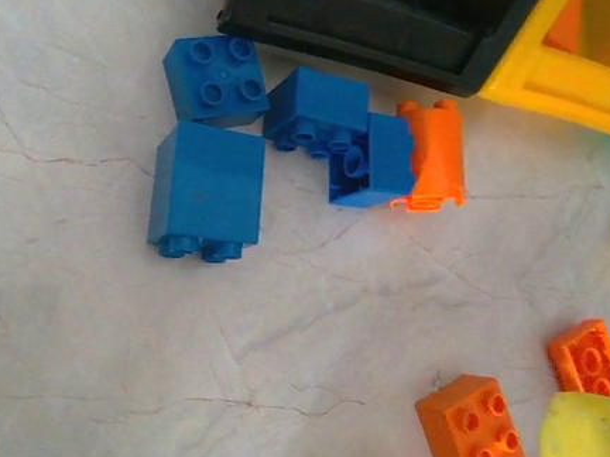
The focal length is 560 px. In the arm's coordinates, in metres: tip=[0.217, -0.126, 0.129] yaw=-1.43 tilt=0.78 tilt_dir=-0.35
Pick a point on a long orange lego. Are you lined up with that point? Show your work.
Long orange lego: at (437, 127)
Where the gripper would land, going straight down: (122, 380)
Gap right in the image ≈ 0.118 m
Gap up in the image ≈ 0.098 m
Image right, in the arm's axes = (cos(yaw), sin(yaw)) = (cos(-1.43), sin(-1.43)) = (0.140, -0.990)
Image up, in the arm's axes = (-sin(yaw), cos(yaw)) = (0.990, 0.140)
Move = gap right × image right + gap up × image up = 0.118 × (0.140, -0.990) + 0.098 × (0.990, 0.140) = (0.114, -0.103) m
Target = tip + move = (0.217, -0.126) + (0.114, -0.103) = (0.331, -0.229) m
Length of the move = √(0.114² + (-0.103)²) = 0.154 m
Lined up (within 0.02 m)? 0.154 ≥ 0.02, so no
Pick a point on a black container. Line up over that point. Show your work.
Black container: at (432, 23)
Where the gripper would land, going straight down: (122, 380)
Gap right in the image ≈ 0.104 m
Gap up in the image ≈ 0.134 m
Image right, in the arm's axes = (cos(yaw), sin(yaw)) = (cos(-1.43), sin(-1.43)) = (0.140, -0.990)
Image up, in the arm's axes = (-sin(yaw), cos(yaw)) = (0.990, 0.140)
Move = gap right × image right + gap up × image up = 0.104 × (0.140, -0.990) + 0.134 × (0.990, 0.140) = (0.147, -0.084) m
Target = tip + move = (0.217, -0.126) + (0.147, -0.084) = (0.364, -0.210) m
Length of the move = √(0.147² + (-0.084)²) = 0.169 m
Lined up before moving (within 0.02 m)? 0.169 ≥ 0.02, so no
